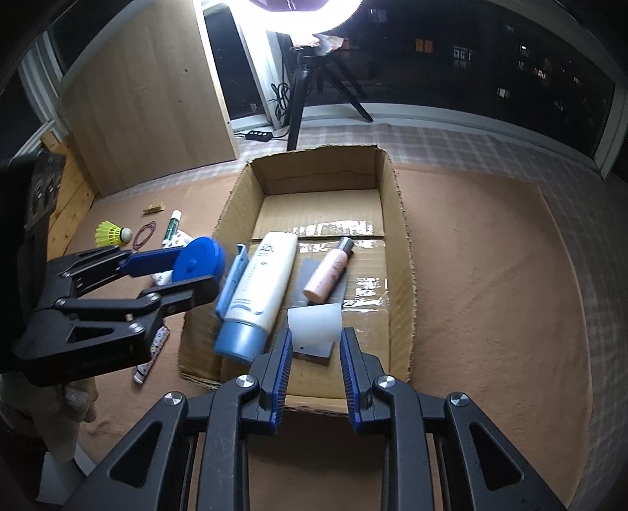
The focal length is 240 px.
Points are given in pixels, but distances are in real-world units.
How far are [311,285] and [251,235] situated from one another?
114mm

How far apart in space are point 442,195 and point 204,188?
0.379 meters

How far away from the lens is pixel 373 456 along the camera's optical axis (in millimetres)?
152

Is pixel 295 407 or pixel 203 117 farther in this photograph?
pixel 203 117

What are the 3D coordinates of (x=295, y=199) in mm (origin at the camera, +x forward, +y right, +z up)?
(304, -25, 95)

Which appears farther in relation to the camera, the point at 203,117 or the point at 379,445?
the point at 203,117

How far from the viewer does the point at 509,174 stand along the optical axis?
0.282m

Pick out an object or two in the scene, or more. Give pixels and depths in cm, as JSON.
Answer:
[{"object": "pink bottle", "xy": [327, 275], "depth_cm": 21.9}, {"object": "cardboard box", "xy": [404, 235], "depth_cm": 18.1}, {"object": "brown mat", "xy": [490, 275], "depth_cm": 20.8}, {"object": "small white cylinder", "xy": [314, 324], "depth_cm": 12.3}, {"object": "white lotion tube", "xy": [267, 283], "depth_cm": 21.5}]

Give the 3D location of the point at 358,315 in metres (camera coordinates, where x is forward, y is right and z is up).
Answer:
(0.211, 0.039, -0.038)

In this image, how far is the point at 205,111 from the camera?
13.02 inches

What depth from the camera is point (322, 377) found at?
19.0 cm

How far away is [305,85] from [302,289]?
1.028 feet

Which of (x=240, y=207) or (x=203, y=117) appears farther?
(x=203, y=117)

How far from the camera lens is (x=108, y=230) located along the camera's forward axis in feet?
1.077

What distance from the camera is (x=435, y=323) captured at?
19.9 cm

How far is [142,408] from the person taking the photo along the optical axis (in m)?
0.198

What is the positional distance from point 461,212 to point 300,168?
0.686ft

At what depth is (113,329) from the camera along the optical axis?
0.262ft
